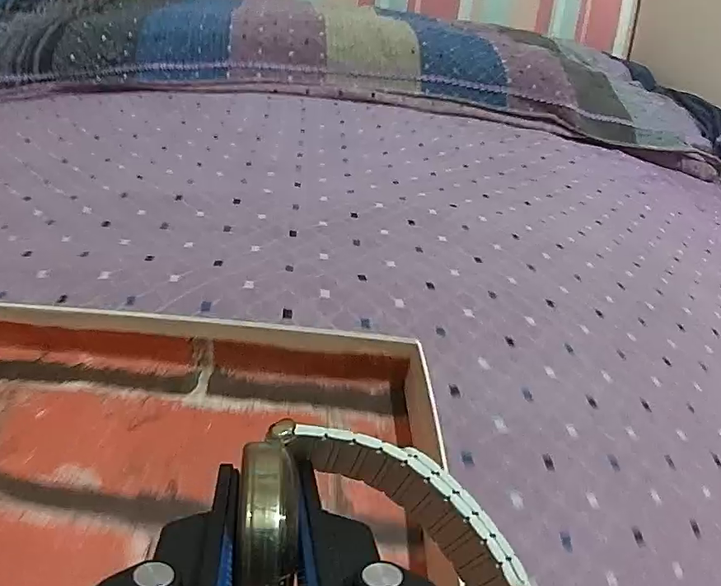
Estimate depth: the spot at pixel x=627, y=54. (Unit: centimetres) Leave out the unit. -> 137.9
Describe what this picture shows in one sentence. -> A gripper holds a gold-coloured watch with a metal link band above a brick-patterned tray, on a purple dotted sheet with a patchwork cover behind.
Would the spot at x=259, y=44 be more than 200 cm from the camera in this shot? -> no
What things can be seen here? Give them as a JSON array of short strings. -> ["watch with a metal link band", "gripper fingers", "shallow box or tray with a brick pattern", "purple dotted bedsheet", "patchwork cover", "striped surface in the background"]
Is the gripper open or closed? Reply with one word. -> Closed
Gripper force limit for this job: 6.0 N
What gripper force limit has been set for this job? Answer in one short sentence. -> The gripper force limit is 6.0 N.
